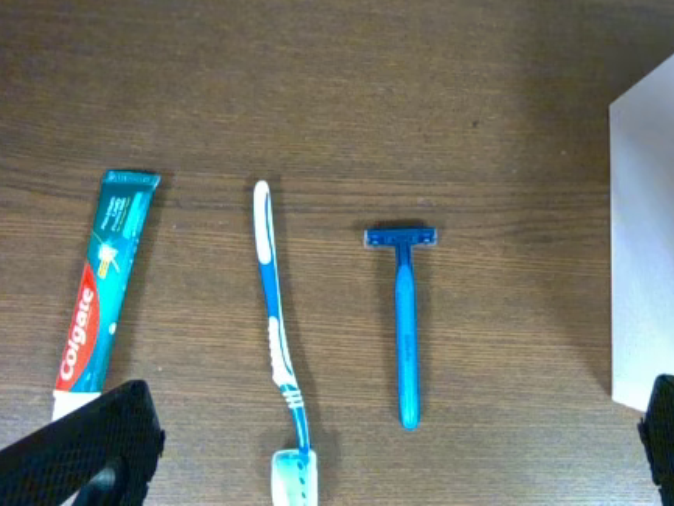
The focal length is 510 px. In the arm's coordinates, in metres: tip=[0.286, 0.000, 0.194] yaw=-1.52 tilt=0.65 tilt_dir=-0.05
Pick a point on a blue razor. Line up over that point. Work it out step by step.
Blue razor: pixel (399, 238)
Spot straight below the gripper: (374, 349)
Error right in the image ≈ 0.013 m
Error up in the image ≈ 0.064 m
Image right, in the arm's axes = (cos(yaw), sin(yaw)) = (cos(-1.52), sin(-1.52)) = (0.051, -0.999)
Image up, in the arm's axes = (-sin(yaw), cos(yaw)) = (0.999, 0.051)
Move = error right × image right + error up × image up = 0.013 × (0.051, -0.999) + 0.064 × (0.999, 0.051) = (0.065, -0.010) m
Goal = tip + move = (0.286, 0.000) + (0.065, -0.010) = (0.351, -0.010) m
Distance to move = √(0.065² + (-0.010)²) = 0.066 m
Lined up before moving (within 0.02 m)? 0.066 ≥ 0.02, so no
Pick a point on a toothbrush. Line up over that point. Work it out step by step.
Toothbrush: pixel (296, 461)
Spot straight below the gripper: (374, 349)
Error right in the image ≈ -0.041 m
Error up in the image ≈ -0.059 m
Image right, in the arm's axes = (cos(yaw), sin(yaw)) = (cos(-1.52), sin(-1.52)) = (0.051, -0.999)
Image up, in the arm's axes = (-sin(yaw), cos(yaw)) = (0.999, 0.051)
Move = error right × image right + error up × image up = -0.041 × (0.051, -0.999) + (-0.059) × (0.999, 0.051) = (-0.061, 0.038) m
Goal = tip + move = (0.286, 0.000) + (-0.061, 0.038) = (0.225, 0.038) m
Distance to move = √((-0.061)² + 0.038²) = 0.072 m
Lined up before moving (within 0.02 m)? 0.072 ≥ 0.02, so no
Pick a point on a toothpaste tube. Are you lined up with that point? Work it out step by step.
Toothpaste tube: pixel (126, 186)
Spot straight below the gripper: (374, 349)
Error right in the image ≈ -0.145 m
Error up in the image ≈ 0.090 m
Image right, in the arm's axes = (cos(yaw), sin(yaw)) = (cos(-1.52), sin(-1.52)) = (0.051, -0.999)
Image up, in the arm's axes = (-sin(yaw), cos(yaw)) = (0.999, 0.051)
Move = error right × image right + error up × image up = -0.145 × (0.051, -0.999) + 0.090 × (0.999, 0.051) = (0.083, 0.149) m
Goal = tip + move = (0.286, 0.000) + (0.083, 0.149) = (0.369, 0.149) m
Distance to move = √(0.083² + 0.149²) = 0.171 m
Lined up (within 0.02 m)? 0.171 ≥ 0.02, so no
